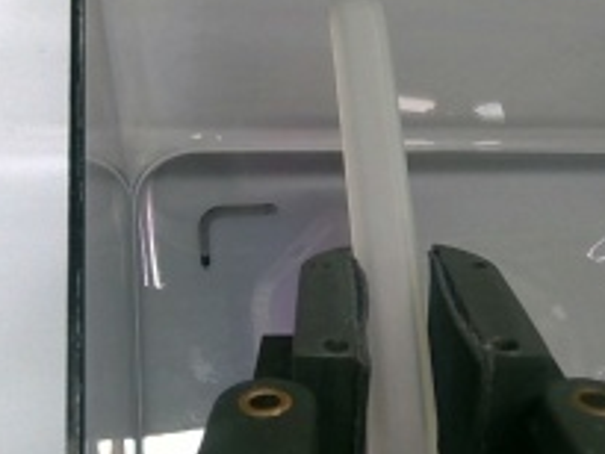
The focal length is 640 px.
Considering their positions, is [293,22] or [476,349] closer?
[476,349]

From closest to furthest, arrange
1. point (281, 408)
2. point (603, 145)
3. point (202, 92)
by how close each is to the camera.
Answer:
1. point (281, 408)
2. point (202, 92)
3. point (603, 145)

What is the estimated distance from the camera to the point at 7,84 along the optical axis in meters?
0.19

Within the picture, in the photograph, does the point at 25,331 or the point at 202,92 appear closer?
the point at 25,331

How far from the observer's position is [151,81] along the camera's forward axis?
202 millimetres

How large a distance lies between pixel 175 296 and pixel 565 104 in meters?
0.16

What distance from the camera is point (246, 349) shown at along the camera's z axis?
0.17 metres

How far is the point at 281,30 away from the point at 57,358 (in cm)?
12.8

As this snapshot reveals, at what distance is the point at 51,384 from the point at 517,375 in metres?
0.12

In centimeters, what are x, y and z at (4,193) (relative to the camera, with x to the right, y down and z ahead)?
(-8.1, -0.9, 17.6)

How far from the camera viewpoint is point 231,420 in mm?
67

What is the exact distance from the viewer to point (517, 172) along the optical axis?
213 millimetres

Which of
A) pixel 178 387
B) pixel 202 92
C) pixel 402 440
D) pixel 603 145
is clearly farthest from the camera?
pixel 603 145

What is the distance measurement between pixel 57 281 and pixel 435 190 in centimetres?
11.5

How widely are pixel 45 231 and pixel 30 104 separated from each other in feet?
0.14

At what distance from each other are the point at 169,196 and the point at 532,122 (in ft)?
0.42

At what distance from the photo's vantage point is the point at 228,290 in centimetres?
17.5

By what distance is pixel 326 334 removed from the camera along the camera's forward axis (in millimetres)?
80

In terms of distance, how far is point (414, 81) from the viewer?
0.730ft

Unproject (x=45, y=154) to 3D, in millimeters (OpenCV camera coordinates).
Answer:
(-72, -20, 184)

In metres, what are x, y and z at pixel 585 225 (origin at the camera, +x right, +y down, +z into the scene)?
(0.094, 0.000, 0.208)

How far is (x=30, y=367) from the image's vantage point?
0.516 ft
